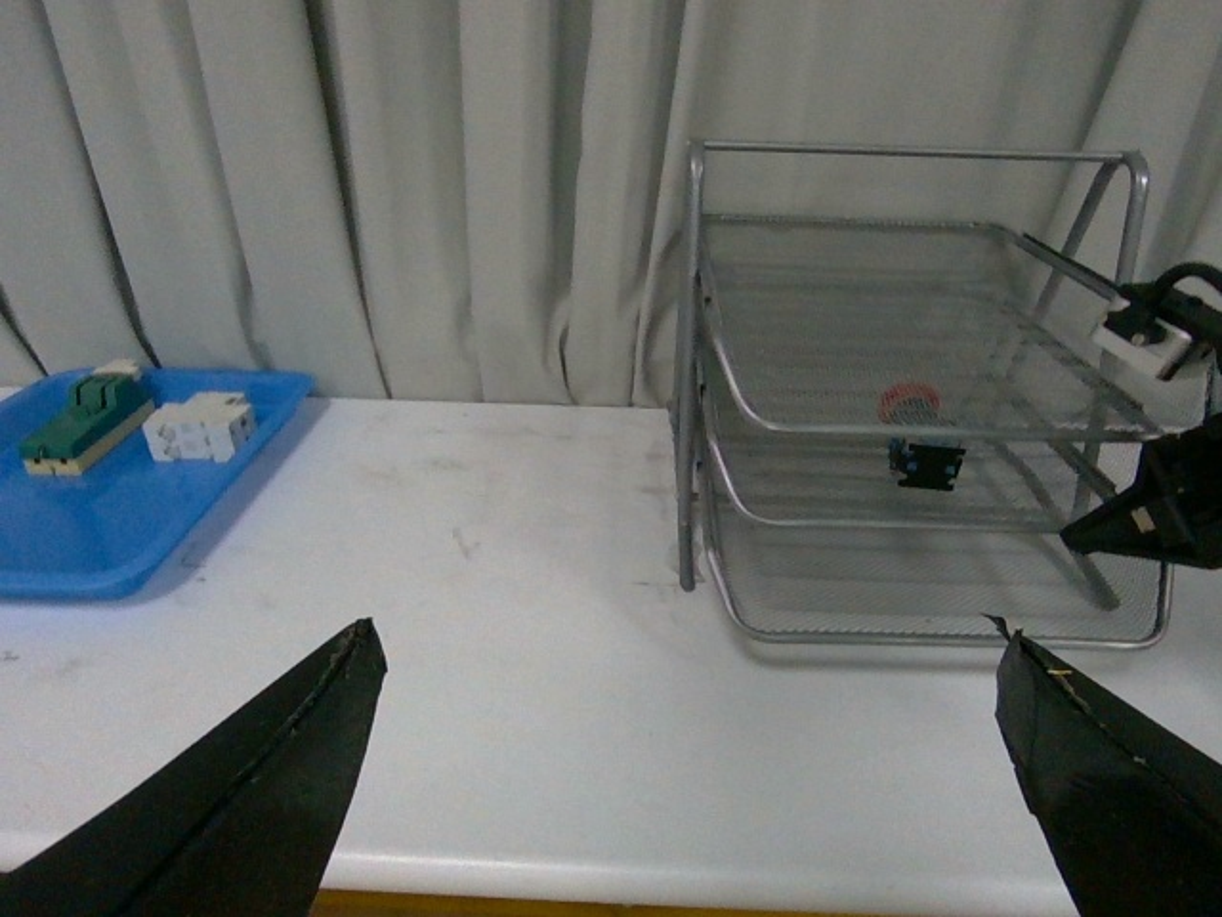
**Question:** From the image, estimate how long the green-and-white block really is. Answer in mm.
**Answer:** 125 mm

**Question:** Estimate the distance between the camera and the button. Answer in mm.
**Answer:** 502 mm

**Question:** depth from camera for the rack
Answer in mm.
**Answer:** 664 mm

